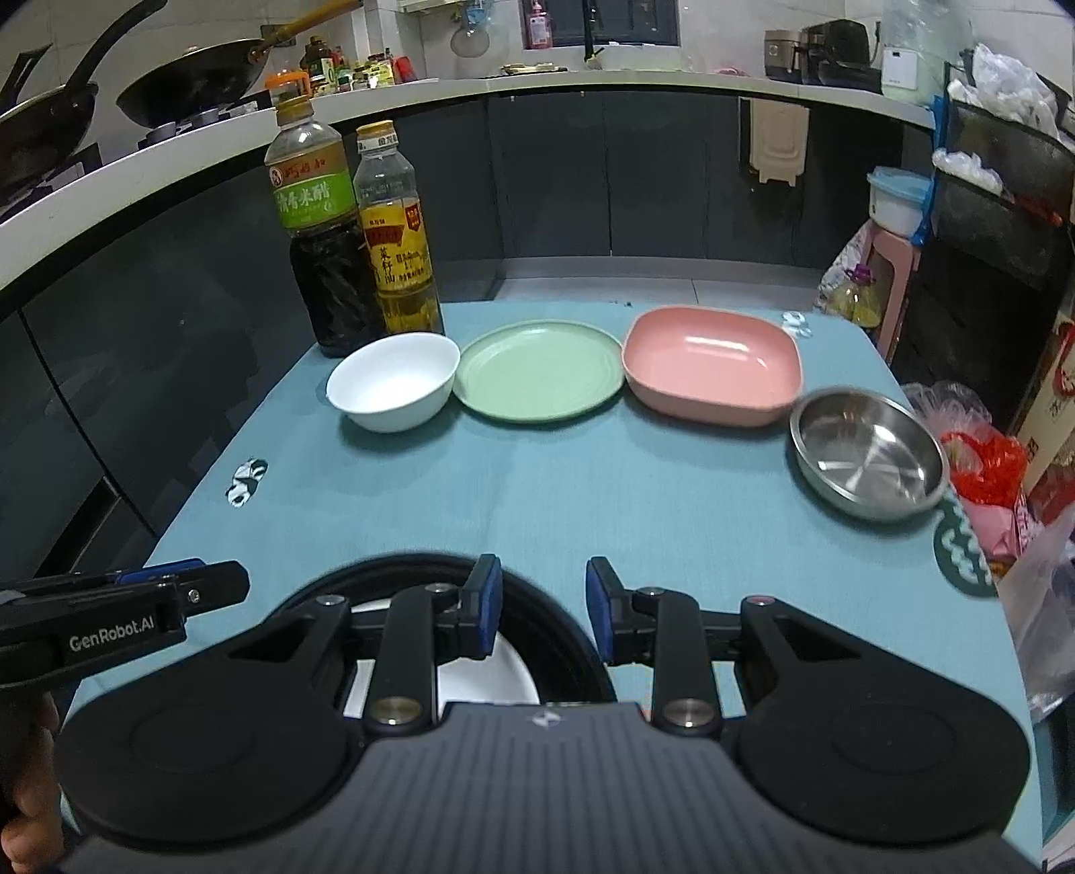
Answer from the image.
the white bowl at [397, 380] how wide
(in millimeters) Around 103 mm, I'd say.
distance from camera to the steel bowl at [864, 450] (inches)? I'd say 12.4 in.
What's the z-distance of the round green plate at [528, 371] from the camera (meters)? Looks like 0.420 m.
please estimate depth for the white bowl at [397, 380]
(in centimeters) Its depth is about 40.6 cm.
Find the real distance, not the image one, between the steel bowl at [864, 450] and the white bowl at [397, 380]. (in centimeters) They're about 37.6 cm apart.
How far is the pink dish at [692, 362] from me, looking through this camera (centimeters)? Estimated at 41.1 cm.
